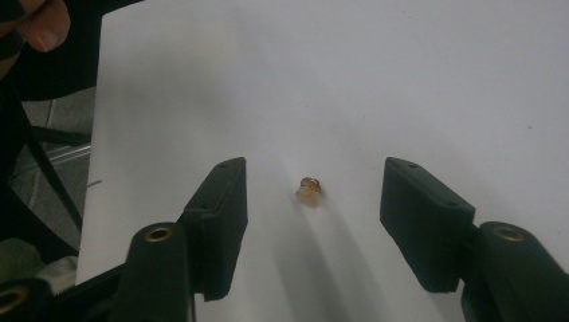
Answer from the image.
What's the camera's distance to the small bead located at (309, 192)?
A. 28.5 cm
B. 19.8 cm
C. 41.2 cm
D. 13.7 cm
D. 13.7 cm

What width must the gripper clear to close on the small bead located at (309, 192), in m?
0.012 m

